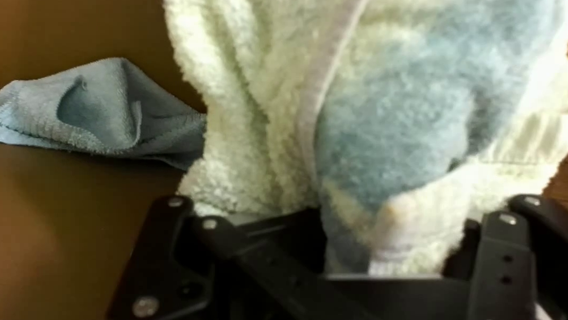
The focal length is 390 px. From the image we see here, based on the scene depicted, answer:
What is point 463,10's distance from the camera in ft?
0.334

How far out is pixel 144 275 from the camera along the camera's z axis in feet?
0.302

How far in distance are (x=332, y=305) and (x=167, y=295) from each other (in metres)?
0.037

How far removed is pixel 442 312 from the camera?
8.6cm

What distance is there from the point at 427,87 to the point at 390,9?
0.95 inches

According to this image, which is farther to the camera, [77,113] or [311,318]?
[77,113]

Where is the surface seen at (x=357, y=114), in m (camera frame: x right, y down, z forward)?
(0.020, -0.013, 0.109)

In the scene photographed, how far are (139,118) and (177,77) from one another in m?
0.058

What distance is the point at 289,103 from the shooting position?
12.0 centimetres

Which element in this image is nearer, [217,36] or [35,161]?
[217,36]

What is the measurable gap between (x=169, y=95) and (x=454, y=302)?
1.099ft

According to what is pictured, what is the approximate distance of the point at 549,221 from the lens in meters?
0.112

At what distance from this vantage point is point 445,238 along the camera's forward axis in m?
0.110

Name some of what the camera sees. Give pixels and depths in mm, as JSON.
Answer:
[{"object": "grey-blue cloth", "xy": [90, 108], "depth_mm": 328}, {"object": "towel", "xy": [404, 111], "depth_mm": 105}]

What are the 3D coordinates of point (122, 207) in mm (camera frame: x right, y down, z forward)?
(-113, 33, 269)

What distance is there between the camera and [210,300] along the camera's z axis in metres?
0.087

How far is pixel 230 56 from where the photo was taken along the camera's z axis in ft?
0.429

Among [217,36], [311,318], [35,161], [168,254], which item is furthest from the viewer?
[35,161]
